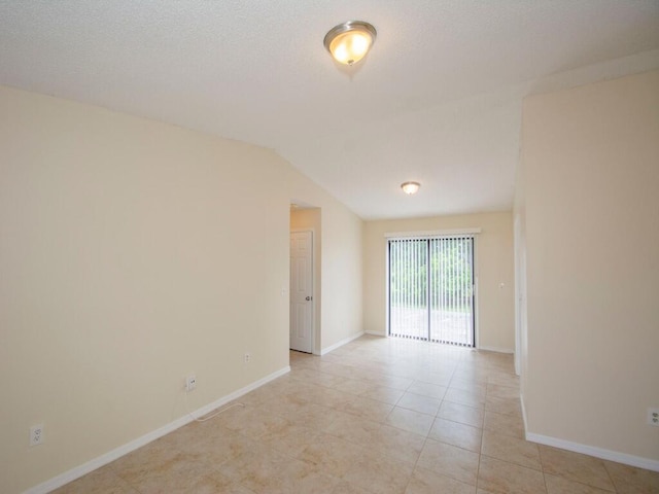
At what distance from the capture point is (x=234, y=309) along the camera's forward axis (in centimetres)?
345

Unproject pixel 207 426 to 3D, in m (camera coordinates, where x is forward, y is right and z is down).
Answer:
(2.83, -1.12, 1.65)

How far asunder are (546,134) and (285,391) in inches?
143

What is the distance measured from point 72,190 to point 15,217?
36 centimetres

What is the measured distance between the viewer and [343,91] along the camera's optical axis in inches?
95.2

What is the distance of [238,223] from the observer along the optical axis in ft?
11.5

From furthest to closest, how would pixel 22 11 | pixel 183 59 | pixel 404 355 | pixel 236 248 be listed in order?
pixel 404 355 > pixel 236 248 > pixel 183 59 > pixel 22 11

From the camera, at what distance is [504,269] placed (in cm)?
523

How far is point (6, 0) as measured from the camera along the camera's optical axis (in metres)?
1.40

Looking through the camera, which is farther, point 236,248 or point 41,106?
point 236,248

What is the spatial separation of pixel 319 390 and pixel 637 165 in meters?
3.58

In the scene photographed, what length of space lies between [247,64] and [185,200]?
1.46m

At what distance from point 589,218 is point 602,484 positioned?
184cm

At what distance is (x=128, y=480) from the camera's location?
2.13 meters

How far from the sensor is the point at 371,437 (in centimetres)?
264

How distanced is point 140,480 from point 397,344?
14.5ft

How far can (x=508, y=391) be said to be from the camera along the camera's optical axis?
141 inches

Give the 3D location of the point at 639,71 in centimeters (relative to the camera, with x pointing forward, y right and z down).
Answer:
(222, 224, -127)

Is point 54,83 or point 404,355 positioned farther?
point 404,355

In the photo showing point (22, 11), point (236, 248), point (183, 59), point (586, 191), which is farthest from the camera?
point (236, 248)

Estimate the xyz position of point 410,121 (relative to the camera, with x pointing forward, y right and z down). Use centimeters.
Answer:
(306, 80, -125)

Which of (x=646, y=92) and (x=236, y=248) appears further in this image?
(x=236, y=248)

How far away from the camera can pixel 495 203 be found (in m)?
4.98
